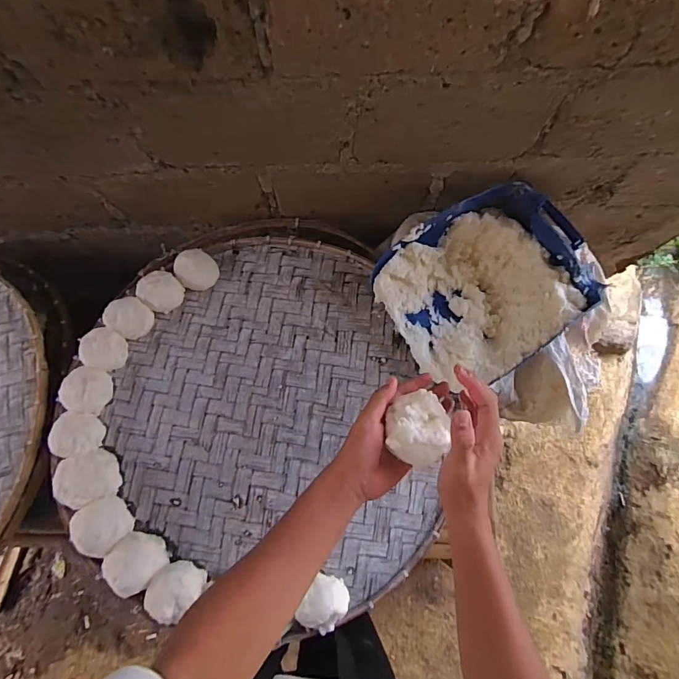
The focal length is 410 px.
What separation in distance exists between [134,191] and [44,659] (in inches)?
49.76

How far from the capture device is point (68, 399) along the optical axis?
2.281 ft

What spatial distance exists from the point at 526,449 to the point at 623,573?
482 millimetres

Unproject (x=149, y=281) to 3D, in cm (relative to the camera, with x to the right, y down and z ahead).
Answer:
(-36.1, -11.1, 78.0)

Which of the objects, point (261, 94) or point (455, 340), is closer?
point (261, 94)

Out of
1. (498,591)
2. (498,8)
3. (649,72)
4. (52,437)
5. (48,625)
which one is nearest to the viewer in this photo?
(498,591)

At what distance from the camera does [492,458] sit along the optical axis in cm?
44.2

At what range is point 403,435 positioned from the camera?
447mm

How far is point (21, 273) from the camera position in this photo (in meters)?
0.836

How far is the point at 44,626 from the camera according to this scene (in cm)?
116.4

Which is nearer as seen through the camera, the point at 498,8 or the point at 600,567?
the point at 498,8

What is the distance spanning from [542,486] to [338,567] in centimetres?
88.6

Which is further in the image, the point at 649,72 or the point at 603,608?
the point at 603,608

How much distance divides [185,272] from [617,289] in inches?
50.91

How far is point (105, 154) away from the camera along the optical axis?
65.8cm

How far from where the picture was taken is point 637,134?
65.6cm

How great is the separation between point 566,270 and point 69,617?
4.999 feet

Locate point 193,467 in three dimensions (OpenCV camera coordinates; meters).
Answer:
(-0.250, 0.219, 0.708)

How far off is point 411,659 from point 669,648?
2.382ft

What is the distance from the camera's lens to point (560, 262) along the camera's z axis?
0.716 metres

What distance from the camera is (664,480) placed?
1.330 meters

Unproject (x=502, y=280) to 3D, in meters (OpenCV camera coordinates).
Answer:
(0.315, -0.114, 0.793)

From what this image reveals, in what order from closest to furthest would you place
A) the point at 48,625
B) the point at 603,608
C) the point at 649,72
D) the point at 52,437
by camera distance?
the point at 649,72, the point at 52,437, the point at 48,625, the point at 603,608
